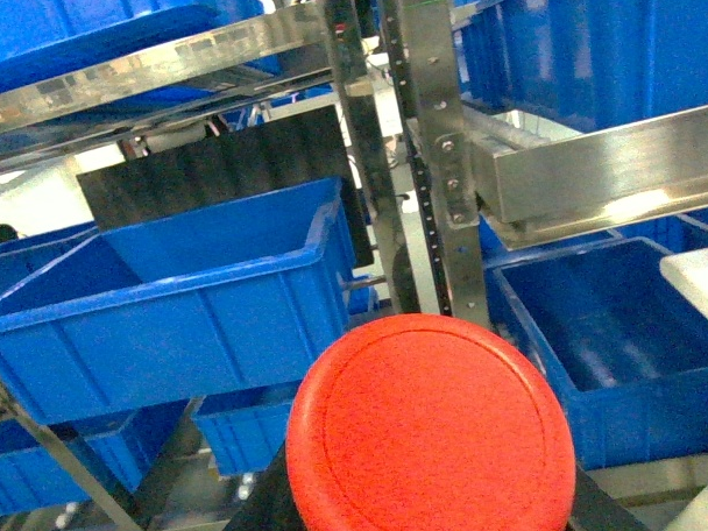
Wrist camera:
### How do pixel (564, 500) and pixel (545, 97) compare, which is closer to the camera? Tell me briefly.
Looks like pixel (564, 500).

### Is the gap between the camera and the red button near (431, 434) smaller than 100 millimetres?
Yes

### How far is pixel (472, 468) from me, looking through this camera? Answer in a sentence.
The camera is 62 millimetres from pixel (472, 468).

